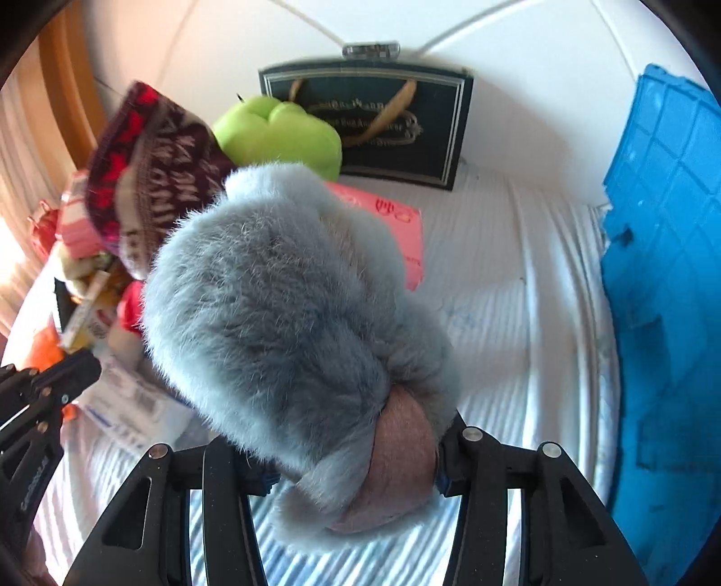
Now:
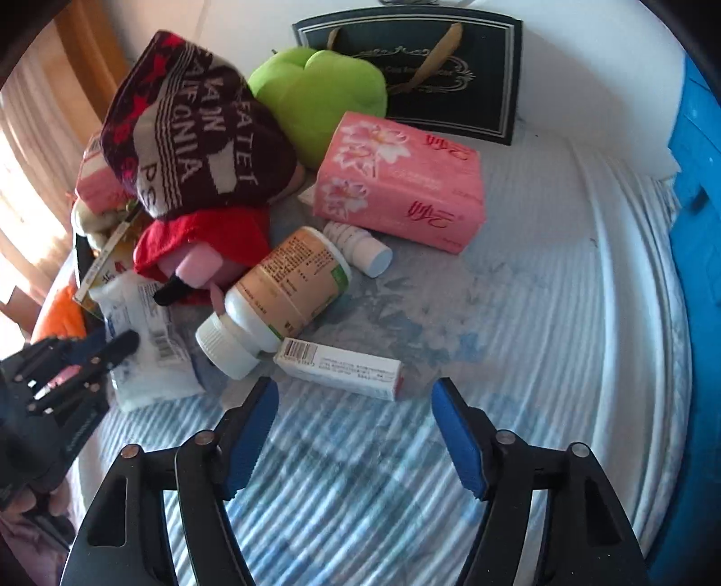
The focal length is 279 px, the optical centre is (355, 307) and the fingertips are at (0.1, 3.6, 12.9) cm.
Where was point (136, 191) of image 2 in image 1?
[120, 254]
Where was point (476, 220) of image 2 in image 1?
[415, 276]
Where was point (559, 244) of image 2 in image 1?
[491, 286]
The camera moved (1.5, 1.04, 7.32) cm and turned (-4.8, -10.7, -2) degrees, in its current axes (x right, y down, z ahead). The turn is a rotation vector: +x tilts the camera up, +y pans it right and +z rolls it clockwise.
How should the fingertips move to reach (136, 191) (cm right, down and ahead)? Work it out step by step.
Match in image 1: (120, 254)
Lens distortion: too large to triangulate
Depth by eye ≈ 13.8 cm
Right of the camera ≈ -15.4 cm
Down from the camera ≈ -8.2 cm
From the fingertips = (right, down, depth) − fingertips = (-15.4, -8.2, 13.8) − (0.1, 3.6, 12.9) = (-15.5, -11.8, 0.9) cm
Would the fingertips close on that exact spot? no
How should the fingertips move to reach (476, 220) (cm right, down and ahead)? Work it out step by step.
Match in image 1: (415, 276)
Lens distortion: too large to triangulate
Depth by eye ≈ 16.6 cm
Right of the camera ≈ 8.1 cm
Down from the camera ≈ -5.8 cm
From the fingertips = (right, down, depth) − fingertips = (8.1, -5.8, 16.6) − (0.1, 3.6, 12.9) = (8.0, -9.4, 3.7) cm
Would the fingertips close on that exact spot? no
